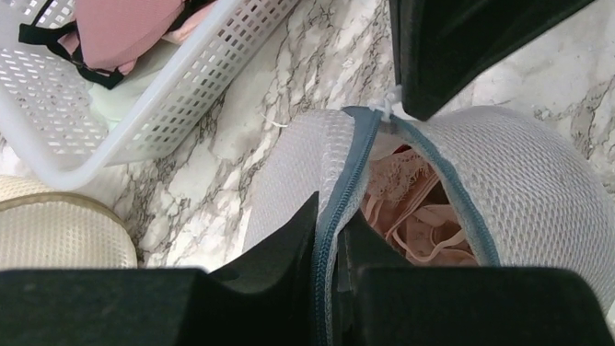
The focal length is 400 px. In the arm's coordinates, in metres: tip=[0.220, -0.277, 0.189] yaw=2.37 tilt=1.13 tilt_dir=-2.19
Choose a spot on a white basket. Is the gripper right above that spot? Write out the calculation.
White basket: pixel (27, 84)
Spot straight below the gripper: (403, 221)
Gap right in the picture ≈ -0.325 m
Gap up in the picture ≈ 0.125 m
Picture right, in the arm's axes = (cos(yaw), sin(yaw)) = (cos(2.37), sin(2.37)) = (-0.717, 0.697)
Picture up, in the arm's axes = (-sin(yaw), cos(yaw)) = (-0.697, -0.717)
Move = gap right × picture right + gap up × picture up = -0.325 × (-0.717, 0.697) + 0.125 × (-0.697, -0.717) = (0.146, -0.316) m
Target = tip + move = (0.220, -0.277) + (0.146, -0.316) = (0.366, -0.593) m
Distance to move = √(0.146² + (-0.316)²) = 0.348 m
Lined up (within 0.02 m)? 0.348 ≥ 0.02, so no
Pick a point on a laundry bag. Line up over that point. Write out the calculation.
Laundry bag: pixel (527, 195)
Spot straight below the gripper: (403, 221)
Gap right in the picture ≈ 0.071 m
Gap up in the picture ≈ 0.001 m
Picture right, in the arm's axes = (cos(yaw), sin(yaw)) = (cos(2.37), sin(2.37)) = (-0.717, 0.697)
Picture up, in the arm's axes = (-sin(yaw), cos(yaw)) = (-0.697, -0.717)
Move = gap right × picture right + gap up × picture up = 0.071 × (-0.717, 0.697) + 0.001 × (-0.697, -0.717) = (-0.052, 0.049) m
Target = tip + move = (0.220, -0.277) + (-0.052, 0.049) = (0.168, -0.228) m
Distance to move = √((-0.052)² + 0.049²) = 0.071 m
Lined up to begin with (within 0.02 m)? 0.071 ≥ 0.02, so no
